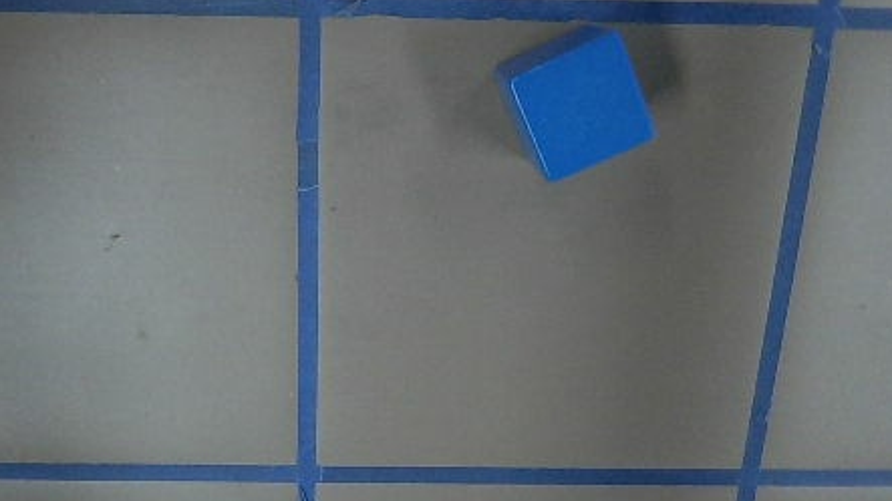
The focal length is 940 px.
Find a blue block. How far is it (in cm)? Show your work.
Location: (574, 93)
Opposite edges: (519, 126), (634, 76)
Apparent size = sqrt((634 - 519)**2 + (126 - 76)**2) = 125 px
True size ~ 5.0 cm
Depth = focal length * true size / apparent size = 940 * 5.0 / 125 = 37.6 cm
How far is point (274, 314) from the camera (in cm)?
46.7
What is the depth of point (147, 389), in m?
0.48
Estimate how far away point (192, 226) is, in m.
0.45
